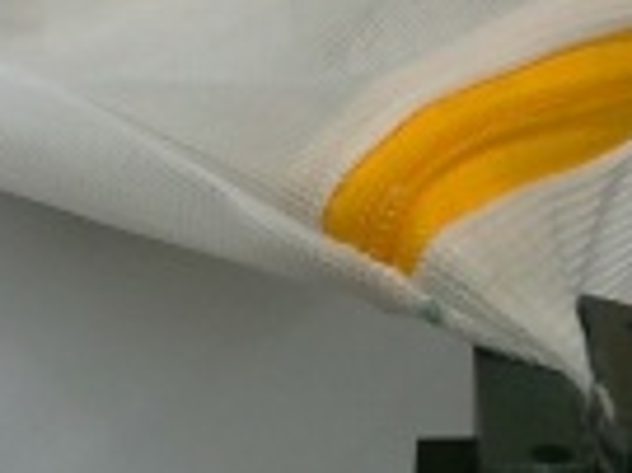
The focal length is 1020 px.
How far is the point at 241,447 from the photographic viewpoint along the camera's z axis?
8.15 inches

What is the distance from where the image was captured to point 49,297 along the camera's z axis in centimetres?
22.6

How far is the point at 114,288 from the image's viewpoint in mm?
229

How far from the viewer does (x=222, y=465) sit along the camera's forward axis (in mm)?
204

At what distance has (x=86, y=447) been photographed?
204 mm

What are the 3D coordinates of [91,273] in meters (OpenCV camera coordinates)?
(-0.047, 0.009, 0.231)

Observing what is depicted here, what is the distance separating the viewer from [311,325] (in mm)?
227

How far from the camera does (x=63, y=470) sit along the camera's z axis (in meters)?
0.201

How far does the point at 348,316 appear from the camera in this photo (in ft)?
0.753

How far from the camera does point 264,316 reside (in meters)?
0.228
